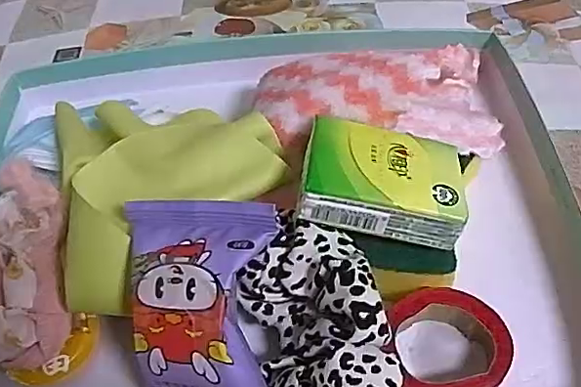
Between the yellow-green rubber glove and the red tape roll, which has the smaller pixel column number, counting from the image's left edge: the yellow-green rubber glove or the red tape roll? the yellow-green rubber glove
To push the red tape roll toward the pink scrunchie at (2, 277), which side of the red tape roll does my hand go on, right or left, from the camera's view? right
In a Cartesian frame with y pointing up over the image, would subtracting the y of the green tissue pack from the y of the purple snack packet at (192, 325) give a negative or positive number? negative
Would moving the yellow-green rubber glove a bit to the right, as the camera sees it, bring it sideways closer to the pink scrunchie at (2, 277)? no
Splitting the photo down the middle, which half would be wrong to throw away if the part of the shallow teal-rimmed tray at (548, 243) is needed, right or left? right
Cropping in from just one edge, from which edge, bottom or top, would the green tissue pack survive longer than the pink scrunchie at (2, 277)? bottom
